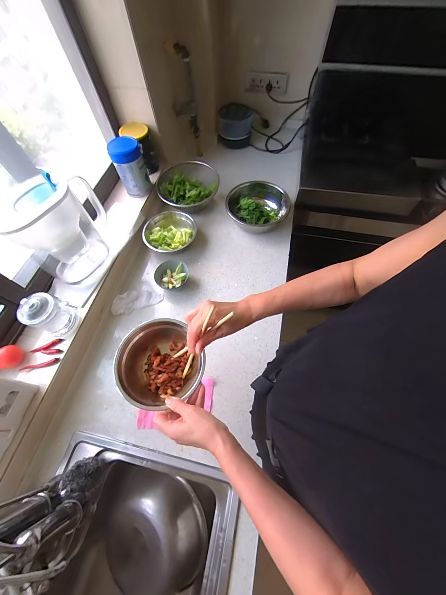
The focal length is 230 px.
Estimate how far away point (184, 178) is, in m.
0.909
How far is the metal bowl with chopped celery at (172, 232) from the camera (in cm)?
85.9
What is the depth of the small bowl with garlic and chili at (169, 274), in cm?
78.7
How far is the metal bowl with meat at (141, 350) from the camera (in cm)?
46.0
